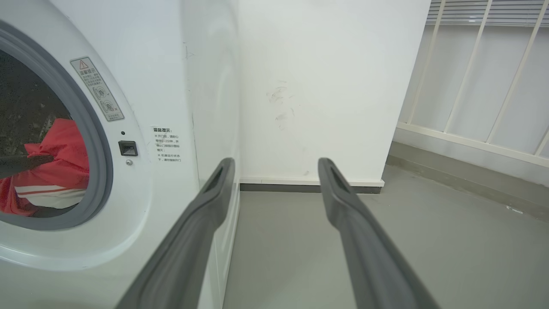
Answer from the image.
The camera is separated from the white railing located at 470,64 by 1169 mm.
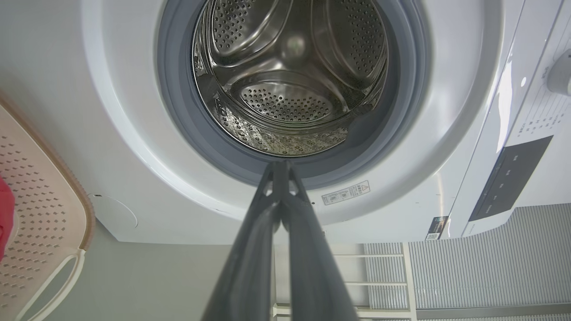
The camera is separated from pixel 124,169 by 372 mm.
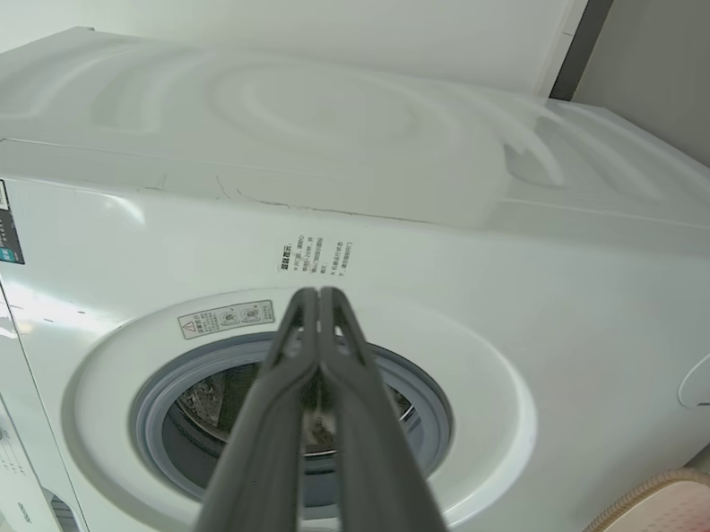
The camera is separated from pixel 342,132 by 435 mm.
